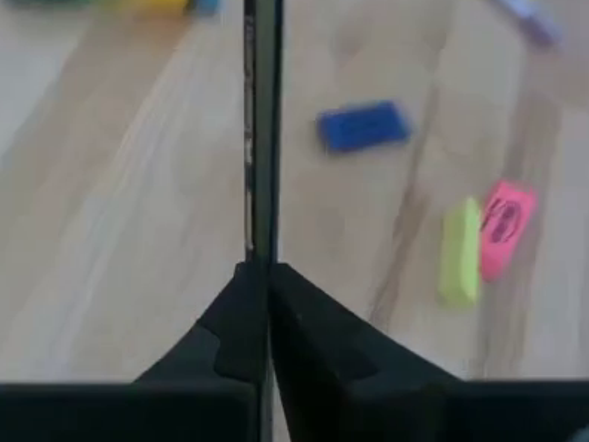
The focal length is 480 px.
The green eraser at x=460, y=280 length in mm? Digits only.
48
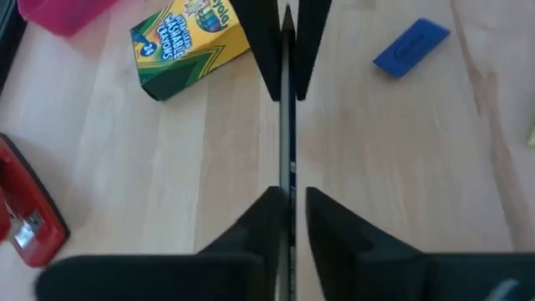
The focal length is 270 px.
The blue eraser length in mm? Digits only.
46
